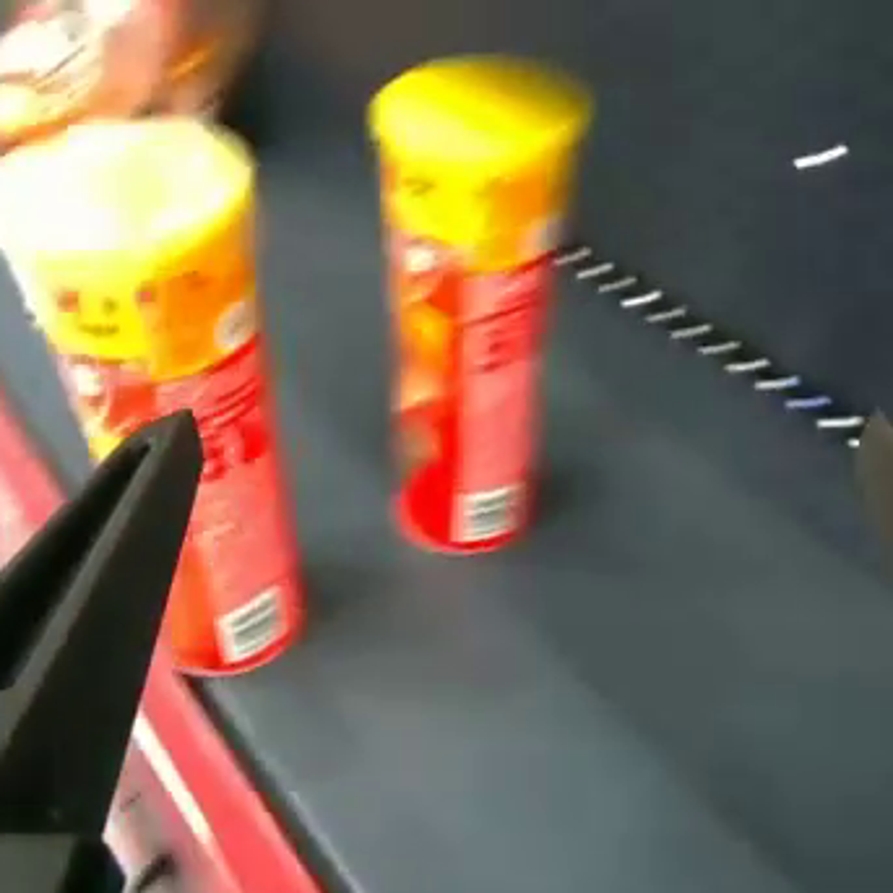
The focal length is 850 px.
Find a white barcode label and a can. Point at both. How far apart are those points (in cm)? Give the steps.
White barcode label: at (251, 623), depth ≈ 34.2 cm
Can: at (482, 115), depth ≈ 28.2 cm
Offset in the image plane ≈ 20.2 cm
Depth offset = 34.2 − 28.2 = 6.0 cm
Distance = √(offset in the image plane² + depth offset²) = √(20.2² + 6.0²) = 21.1 cm
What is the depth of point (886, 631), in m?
0.40
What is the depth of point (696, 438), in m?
0.47
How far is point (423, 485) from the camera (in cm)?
39.5
